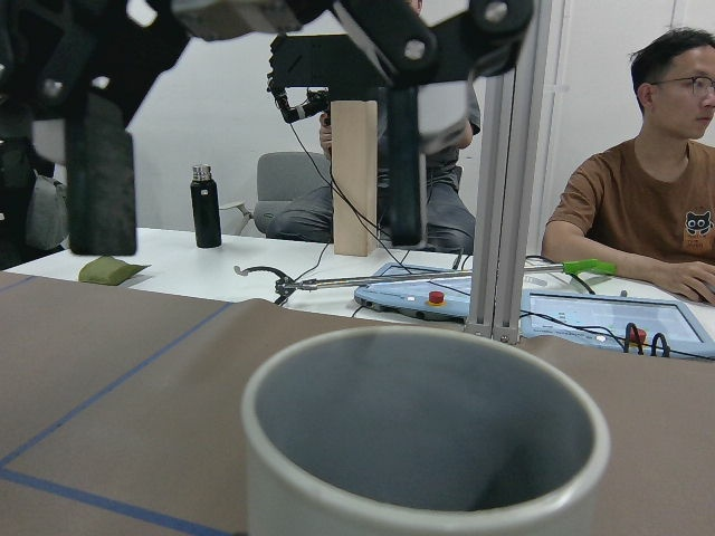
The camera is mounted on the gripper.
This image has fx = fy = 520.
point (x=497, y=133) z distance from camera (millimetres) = 582
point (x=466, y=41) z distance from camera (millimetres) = 123
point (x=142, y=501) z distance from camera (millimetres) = 413
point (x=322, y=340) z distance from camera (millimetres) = 156
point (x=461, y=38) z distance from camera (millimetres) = 123
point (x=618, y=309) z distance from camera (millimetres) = 954
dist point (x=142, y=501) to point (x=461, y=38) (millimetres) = 427
